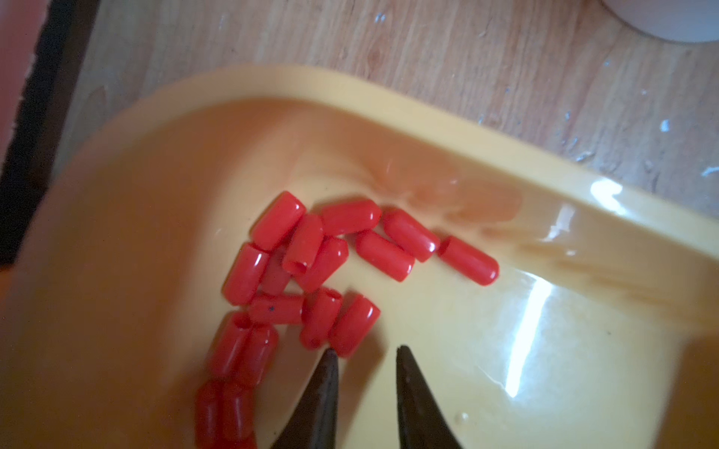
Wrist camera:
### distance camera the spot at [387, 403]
about 10.8 centimeters

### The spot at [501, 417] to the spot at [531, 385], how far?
about 1.8 centimeters

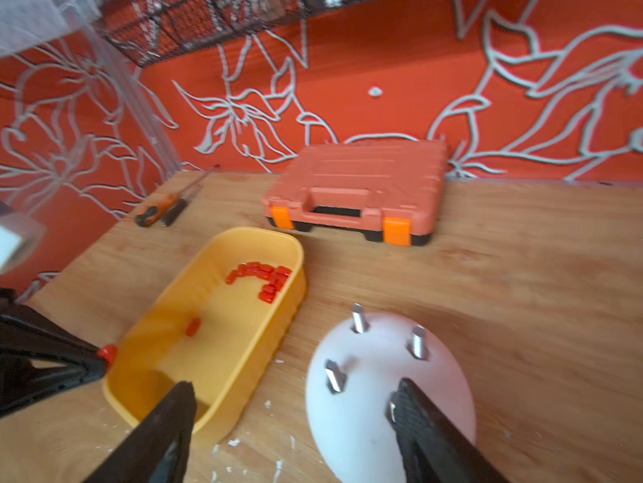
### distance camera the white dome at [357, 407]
about 17.3 centimeters

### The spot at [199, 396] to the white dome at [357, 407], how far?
about 22.8 centimeters

